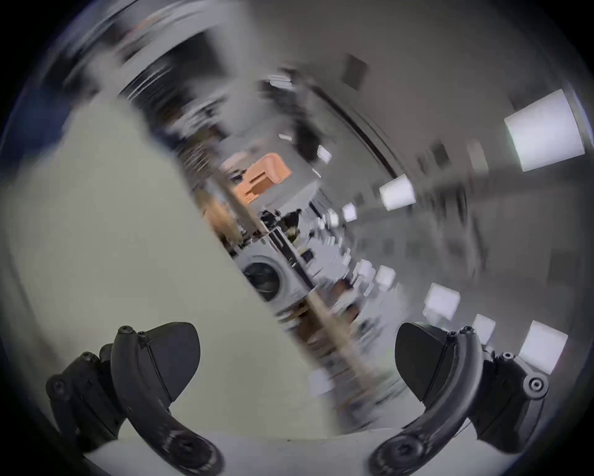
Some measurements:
| far object the surface at [145, 231] vs the surface at [157, 304] | surface at [145, 231] |
| lens-to-surface at [267, 294] distance (centimetres) | 138.6 |
| measured depth of the surface at [148, 265] (centimetres) | 28.1 |
| distance between the surface at [145, 231] and the surface at [274, 264] (centimetres) | 108.4 |
| which farther the surface at [274, 264] vs the surface at [202, 274] | surface at [274, 264] |
| range to the surface at [279, 262] (centimetres) | 135.9 |
